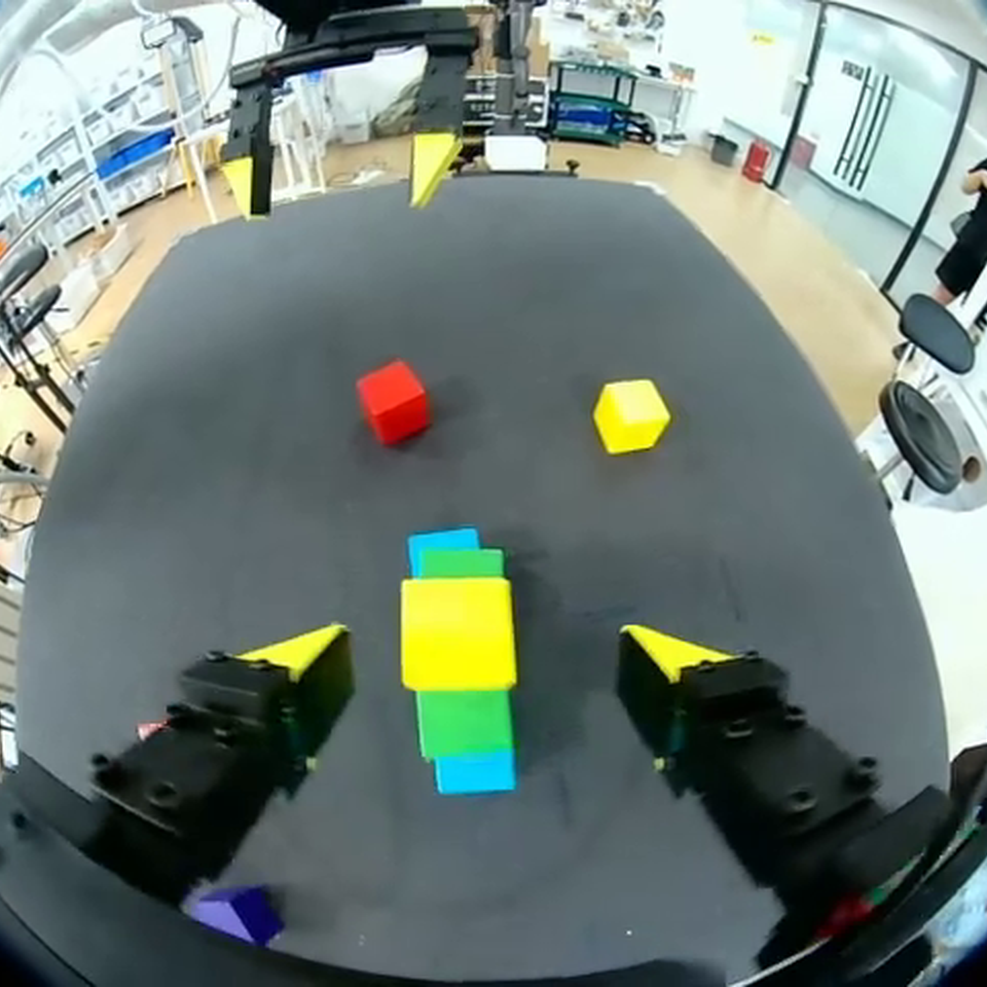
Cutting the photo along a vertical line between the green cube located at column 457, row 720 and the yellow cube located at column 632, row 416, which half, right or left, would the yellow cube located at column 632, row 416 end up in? right
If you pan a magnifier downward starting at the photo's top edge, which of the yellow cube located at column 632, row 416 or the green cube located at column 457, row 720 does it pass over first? the yellow cube
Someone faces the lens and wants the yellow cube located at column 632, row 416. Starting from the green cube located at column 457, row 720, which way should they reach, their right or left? left
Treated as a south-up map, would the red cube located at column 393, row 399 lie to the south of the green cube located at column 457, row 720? yes
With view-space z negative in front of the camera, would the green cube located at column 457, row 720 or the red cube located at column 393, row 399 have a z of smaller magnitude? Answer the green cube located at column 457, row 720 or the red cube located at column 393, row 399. the green cube
